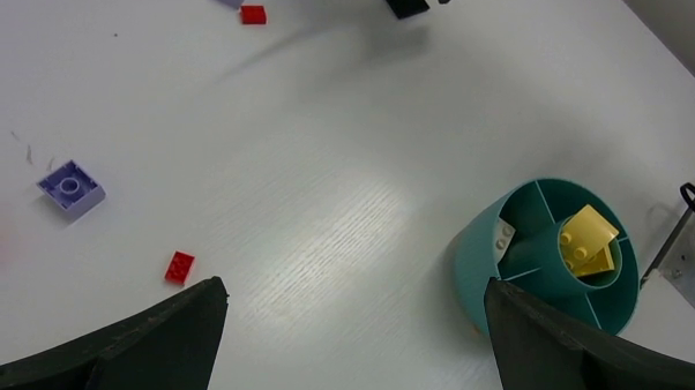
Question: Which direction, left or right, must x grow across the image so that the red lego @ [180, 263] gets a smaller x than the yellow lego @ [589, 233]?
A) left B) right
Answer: B

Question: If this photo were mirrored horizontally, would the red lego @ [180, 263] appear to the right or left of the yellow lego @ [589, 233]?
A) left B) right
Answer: B

